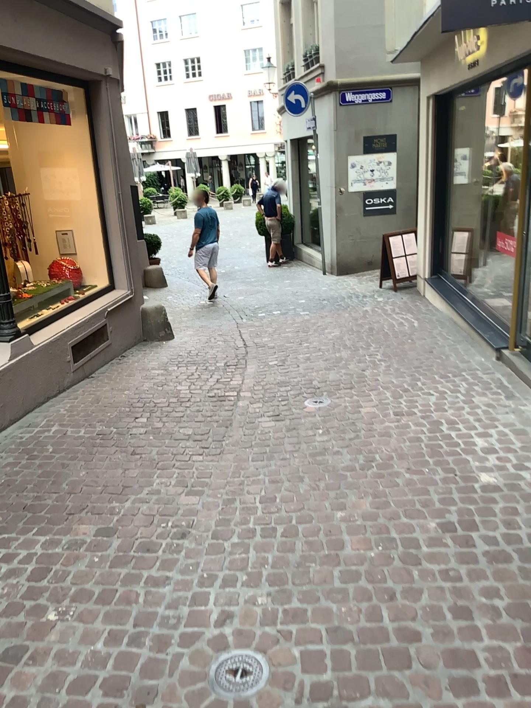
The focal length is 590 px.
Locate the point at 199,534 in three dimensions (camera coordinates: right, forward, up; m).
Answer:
(-0.31, 2.83, -0.90)

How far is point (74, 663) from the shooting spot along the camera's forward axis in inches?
81.2

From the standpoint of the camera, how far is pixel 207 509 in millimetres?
3059

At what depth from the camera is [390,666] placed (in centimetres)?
195

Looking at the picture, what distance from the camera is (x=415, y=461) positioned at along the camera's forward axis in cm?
341

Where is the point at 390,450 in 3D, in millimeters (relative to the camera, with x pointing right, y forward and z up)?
(766, 3584, -637)

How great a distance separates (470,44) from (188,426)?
2.94m

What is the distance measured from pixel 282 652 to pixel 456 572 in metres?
0.81

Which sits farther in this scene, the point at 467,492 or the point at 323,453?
the point at 323,453

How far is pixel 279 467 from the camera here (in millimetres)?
3498

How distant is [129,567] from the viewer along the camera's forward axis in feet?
8.48

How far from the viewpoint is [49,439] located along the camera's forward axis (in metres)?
4.03

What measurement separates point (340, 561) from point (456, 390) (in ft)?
7.70

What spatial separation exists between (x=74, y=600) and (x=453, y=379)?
336cm

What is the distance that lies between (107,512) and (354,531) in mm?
1270

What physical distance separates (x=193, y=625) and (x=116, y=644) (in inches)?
11.2

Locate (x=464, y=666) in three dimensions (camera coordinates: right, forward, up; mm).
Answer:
(658, 1932, -1052)

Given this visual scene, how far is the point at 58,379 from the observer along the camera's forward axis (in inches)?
191

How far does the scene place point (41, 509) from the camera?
311 cm
